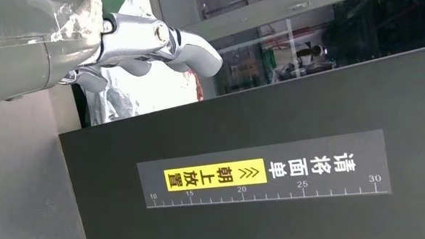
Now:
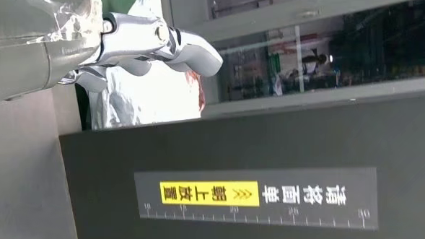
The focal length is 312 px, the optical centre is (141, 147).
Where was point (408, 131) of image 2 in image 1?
[410, 88]
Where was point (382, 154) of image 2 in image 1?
[386, 115]
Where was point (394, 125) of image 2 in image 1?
[396, 84]
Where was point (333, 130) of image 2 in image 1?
[334, 96]
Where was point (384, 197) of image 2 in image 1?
[394, 159]
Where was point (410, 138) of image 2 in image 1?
[414, 96]
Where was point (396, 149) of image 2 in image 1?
[401, 108]
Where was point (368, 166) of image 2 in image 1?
[374, 129]
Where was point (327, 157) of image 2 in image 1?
[331, 124]
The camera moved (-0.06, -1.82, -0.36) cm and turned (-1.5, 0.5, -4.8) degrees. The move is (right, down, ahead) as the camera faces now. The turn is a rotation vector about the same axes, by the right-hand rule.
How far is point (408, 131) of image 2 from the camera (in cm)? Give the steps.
Same point in image 1: (410, 88)
Lens distortion: too large to triangulate
Depth by eye ~ 20.6 cm
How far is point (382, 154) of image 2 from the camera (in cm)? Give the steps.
Same point in image 1: (386, 115)
Lens distortion: small
With the camera's turn undone = (386, 115) rotated by (1.5, -0.5, 4.8) degrees = (384, 127)
Parallax in y = 127 - 154 = -27 px
Pixels from centre = 127 - 147 = -20 px
Depth = (focal length * move down - pixels from centre * move ahead) / parallax = (312 * (-1.82) - (-20) * (-0.36)) / (-27) = (-567.84 - 7.2) / (-27) = -575.04 / (-27) = 21.3 cm
